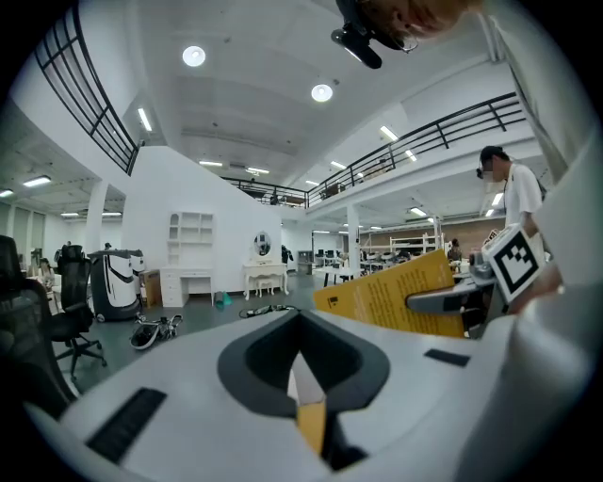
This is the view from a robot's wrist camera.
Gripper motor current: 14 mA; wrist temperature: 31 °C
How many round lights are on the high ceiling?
There are two round lights on the high ceiling.
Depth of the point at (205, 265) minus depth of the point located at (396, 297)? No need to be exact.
The front-to-back separation from the point located at (396, 297) back to the point at (205, 265) is 2.4 meters.
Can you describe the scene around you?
You are in a large, bright indoor workspace with white walls, a high ceiling and an upper level with dark railings. There are office chairs, a white desk with shelves and a white vanity table against the wall, and a person in a cap stands on the right. Close to you, a gripper is holding a flat yellow item with printing on it.
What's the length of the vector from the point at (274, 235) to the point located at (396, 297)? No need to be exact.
The distance of the point at (274, 235) from the point located at (396, 297) is about 3.5 meters.
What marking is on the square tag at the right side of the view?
A black-and-white blocky marker pattern
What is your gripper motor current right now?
My gripper motor current is 14 mA.
